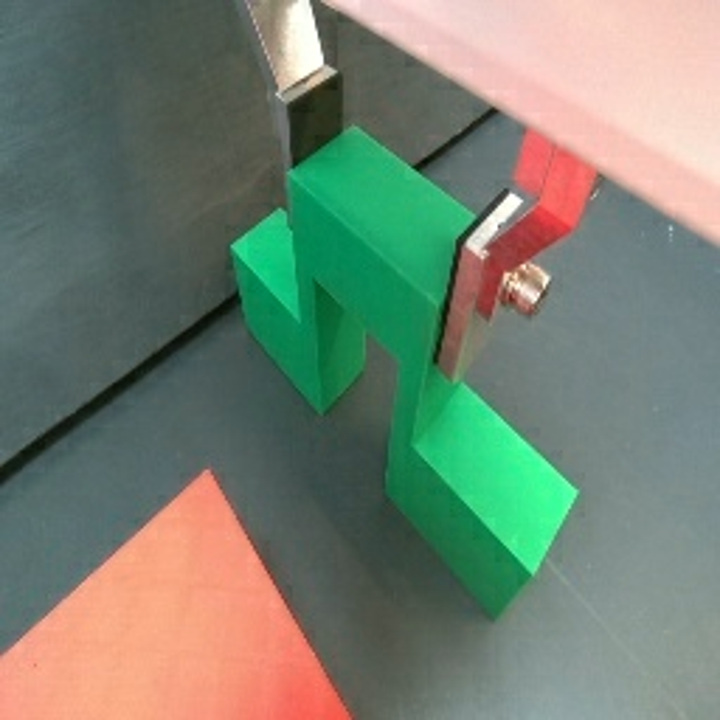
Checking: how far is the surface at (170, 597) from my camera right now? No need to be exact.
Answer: Roughly 12 cm.
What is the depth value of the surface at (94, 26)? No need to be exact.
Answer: Roughly 20 cm.
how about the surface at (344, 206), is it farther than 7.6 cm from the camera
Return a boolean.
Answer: True
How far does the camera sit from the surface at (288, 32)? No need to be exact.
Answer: Roughly 14 cm.
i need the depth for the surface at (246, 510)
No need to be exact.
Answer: Roughly 20 cm.
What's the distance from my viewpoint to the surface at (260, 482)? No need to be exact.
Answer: Roughly 20 cm.
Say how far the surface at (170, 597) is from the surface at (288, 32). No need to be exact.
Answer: Roughly 13 cm.
